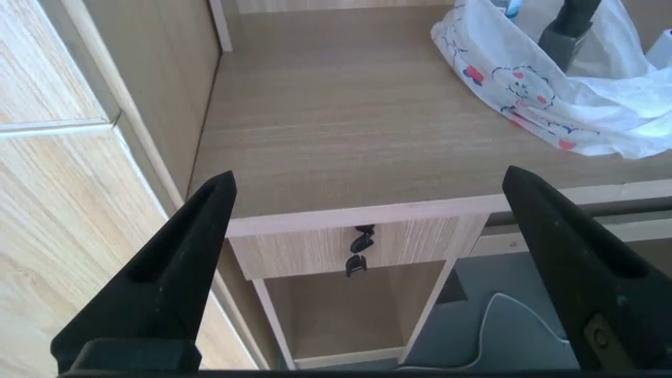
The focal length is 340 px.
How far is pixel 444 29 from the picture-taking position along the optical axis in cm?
48.9

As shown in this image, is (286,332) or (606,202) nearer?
(606,202)

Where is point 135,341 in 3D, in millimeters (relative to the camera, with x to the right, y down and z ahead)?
(-38, 28, 67)

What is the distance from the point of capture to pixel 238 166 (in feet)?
1.200

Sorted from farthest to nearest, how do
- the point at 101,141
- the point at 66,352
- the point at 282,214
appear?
1. the point at 282,214
2. the point at 101,141
3. the point at 66,352

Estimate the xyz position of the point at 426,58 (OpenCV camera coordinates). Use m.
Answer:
(0.141, -0.205, 0.521)

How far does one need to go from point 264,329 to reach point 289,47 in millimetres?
510

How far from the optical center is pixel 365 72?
1.616ft

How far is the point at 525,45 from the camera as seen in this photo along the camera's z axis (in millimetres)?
372

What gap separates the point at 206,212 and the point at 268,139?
0.990ft

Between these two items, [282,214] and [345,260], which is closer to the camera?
[282,214]

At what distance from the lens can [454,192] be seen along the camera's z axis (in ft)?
1.121

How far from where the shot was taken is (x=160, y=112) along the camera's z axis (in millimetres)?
291

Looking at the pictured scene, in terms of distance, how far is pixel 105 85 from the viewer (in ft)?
0.739

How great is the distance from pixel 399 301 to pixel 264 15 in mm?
670

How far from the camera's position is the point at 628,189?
355 mm

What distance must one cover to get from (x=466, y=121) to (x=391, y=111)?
92 millimetres

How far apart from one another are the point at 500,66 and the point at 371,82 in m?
0.162

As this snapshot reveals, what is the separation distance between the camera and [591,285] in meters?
0.082

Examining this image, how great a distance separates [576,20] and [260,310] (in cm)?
62.3

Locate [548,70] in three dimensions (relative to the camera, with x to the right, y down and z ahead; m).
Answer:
(0.220, -0.126, 0.351)

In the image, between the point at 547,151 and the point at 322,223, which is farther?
the point at 547,151

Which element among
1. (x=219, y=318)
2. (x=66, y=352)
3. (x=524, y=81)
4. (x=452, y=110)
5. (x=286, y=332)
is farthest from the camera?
(x=286, y=332)
